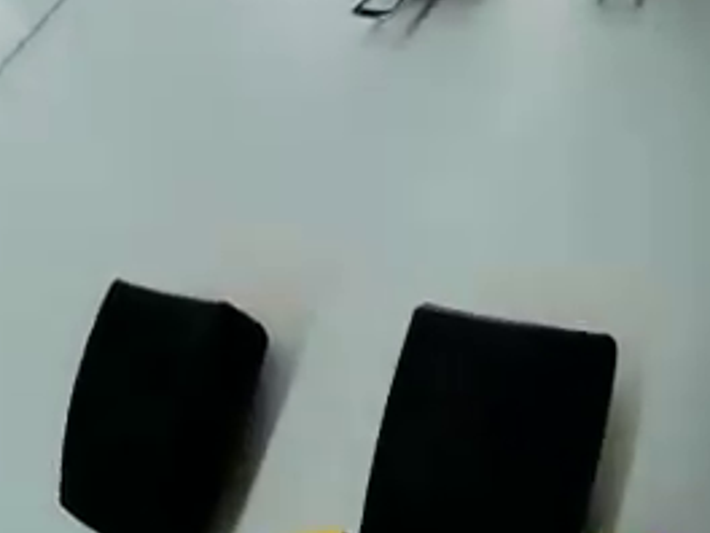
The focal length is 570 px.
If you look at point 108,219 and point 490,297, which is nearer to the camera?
point 490,297

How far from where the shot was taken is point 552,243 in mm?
168

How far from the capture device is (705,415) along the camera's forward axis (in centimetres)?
13.0

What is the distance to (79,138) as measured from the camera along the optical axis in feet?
0.890

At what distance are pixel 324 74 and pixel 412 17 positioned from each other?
0.050m

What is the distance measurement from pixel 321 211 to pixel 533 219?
0.073m

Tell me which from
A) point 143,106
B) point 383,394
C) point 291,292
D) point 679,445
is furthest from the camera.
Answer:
point 143,106

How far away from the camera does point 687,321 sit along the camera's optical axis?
144 millimetres

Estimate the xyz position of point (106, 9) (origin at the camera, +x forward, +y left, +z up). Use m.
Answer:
(0.347, 0.182, 0.176)

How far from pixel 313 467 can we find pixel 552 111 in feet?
0.481

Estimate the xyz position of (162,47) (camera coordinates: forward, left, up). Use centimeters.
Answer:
(29.1, 11.1, 12.0)

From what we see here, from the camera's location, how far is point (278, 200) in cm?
20.8

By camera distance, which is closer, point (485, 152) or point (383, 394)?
point (383, 394)

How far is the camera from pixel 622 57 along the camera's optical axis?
0.650 ft

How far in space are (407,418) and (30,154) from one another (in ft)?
0.880

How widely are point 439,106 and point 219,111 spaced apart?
0.100 meters

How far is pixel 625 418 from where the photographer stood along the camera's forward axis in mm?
137

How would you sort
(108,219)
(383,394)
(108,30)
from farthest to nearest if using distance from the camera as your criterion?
(108,30) → (108,219) → (383,394)

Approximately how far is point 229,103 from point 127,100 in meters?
0.071

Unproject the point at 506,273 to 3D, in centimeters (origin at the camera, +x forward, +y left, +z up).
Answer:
(16.8, -4.6, -0.2)

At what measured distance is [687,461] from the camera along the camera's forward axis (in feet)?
0.413

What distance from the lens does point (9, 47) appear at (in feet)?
1.251

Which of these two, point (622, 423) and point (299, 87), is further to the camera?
point (299, 87)
